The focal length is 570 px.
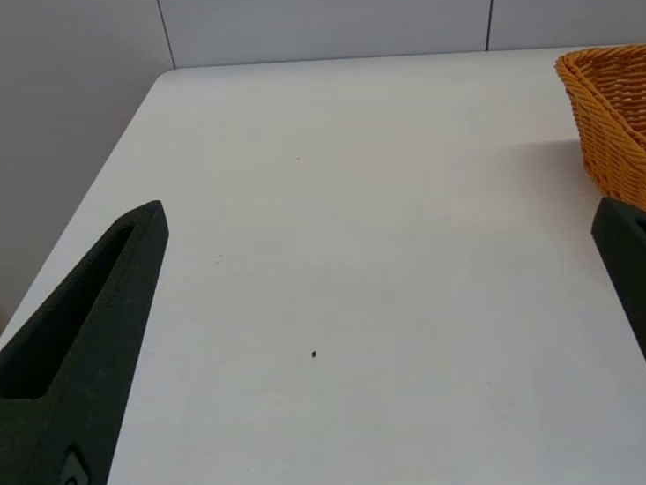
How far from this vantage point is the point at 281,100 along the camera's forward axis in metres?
0.62

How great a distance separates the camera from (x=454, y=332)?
0.37 meters

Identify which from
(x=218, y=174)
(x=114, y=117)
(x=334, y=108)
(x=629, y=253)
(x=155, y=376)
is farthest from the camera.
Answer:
(x=114, y=117)

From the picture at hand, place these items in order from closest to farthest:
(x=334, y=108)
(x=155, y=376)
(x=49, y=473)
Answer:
(x=49, y=473) < (x=155, y=376) < (x=334, y=108)

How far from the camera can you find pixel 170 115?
612 millimetres

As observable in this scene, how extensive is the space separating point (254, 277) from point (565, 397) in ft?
0.73

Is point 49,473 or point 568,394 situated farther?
point 568,394

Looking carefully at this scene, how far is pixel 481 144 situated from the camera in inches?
21.20

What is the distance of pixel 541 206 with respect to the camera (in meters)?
0.46

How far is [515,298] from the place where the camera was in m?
0.39

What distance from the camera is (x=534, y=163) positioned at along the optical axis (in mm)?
509

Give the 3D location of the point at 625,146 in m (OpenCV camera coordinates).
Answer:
(0.209, -0.066, 0.381)

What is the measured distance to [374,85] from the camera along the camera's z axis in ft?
2.10

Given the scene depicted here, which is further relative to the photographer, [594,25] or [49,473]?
[594,25]

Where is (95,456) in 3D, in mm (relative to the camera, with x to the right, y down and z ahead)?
(-32, 30, 80)

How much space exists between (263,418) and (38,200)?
0.64 metres

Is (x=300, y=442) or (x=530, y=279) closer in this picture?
(x=300, y=442)

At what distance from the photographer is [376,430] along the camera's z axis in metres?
0.32

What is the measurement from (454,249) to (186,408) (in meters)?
0.22

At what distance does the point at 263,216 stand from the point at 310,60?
305 millimetres

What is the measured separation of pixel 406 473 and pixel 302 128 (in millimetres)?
370

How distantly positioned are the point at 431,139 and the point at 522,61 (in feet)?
0.70

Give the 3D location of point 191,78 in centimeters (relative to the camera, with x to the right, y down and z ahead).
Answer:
(-15.5, -19.5, 67.8)
